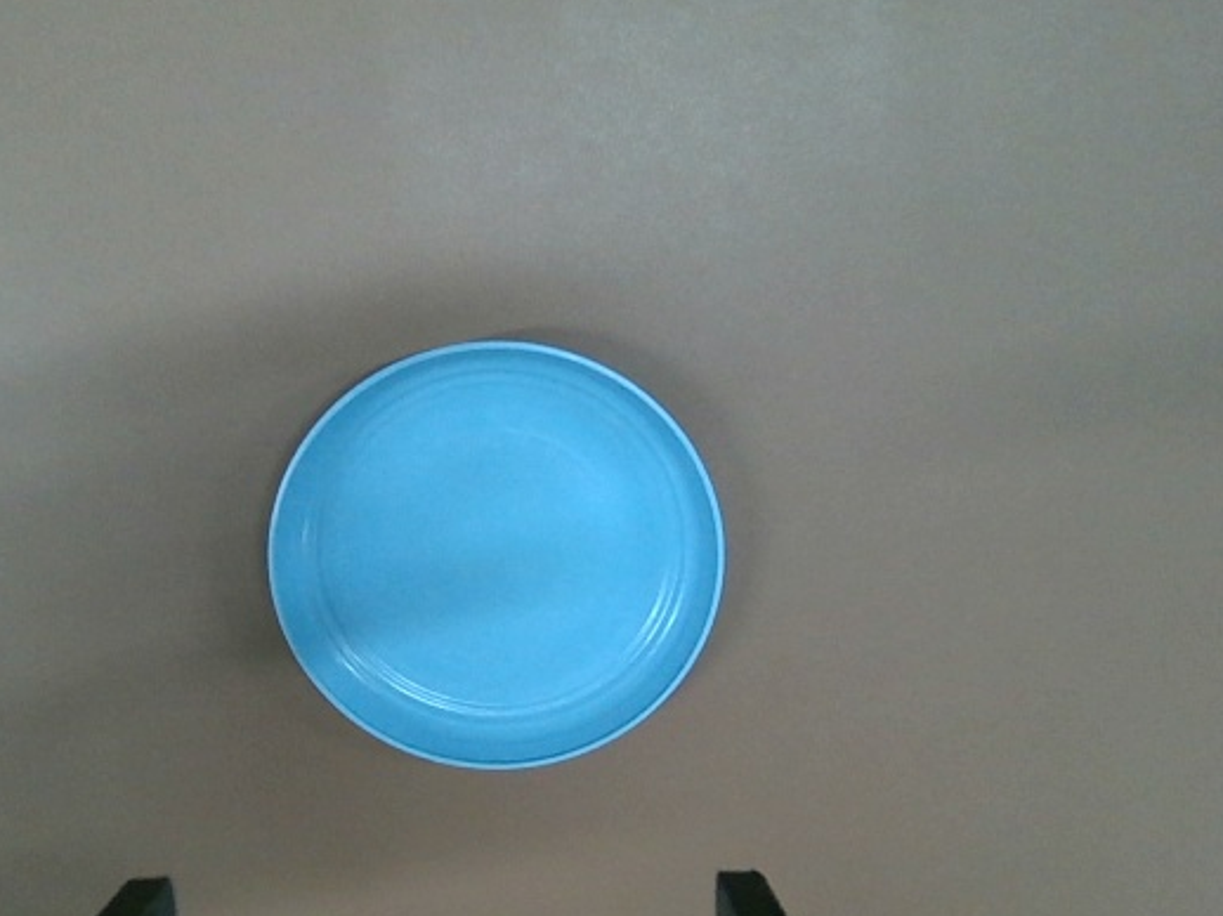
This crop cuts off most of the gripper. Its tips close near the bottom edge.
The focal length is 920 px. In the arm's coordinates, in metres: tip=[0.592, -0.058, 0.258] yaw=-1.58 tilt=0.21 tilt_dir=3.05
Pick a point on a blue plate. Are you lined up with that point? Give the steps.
Blue plate: pixel (496, 553)
Where the gripper would land: (489, 501)
Gap right in the image ≈ 0.002 m
Gap up in the image ≈ -0.024 m
Image right, in the arm's axes = (cos(yaw), sin(yaw)) = (cos(-1.58), sin(-1.58)) = (-0.009, -1.000)
Image up, in the arm's axes = (-sin(yaw), cos(yaw)) = (1.000, -0.009)
Move = gap right × image right + gap up × image up = 0.002 × (-0.009, -1.000) + (-0.024) × (1.000, -0.009) = (-0.024, -0.002) m
Goal = tip + move = (0.592, -0.058) + (-0.024, -0.002) = (0.568, -0.060) m
Length of the move = √((-0.024)² + (-0.002)²) = 0.024 m
Lined up (within 0.02 m)? 0.024 ≥ 0.02, so no
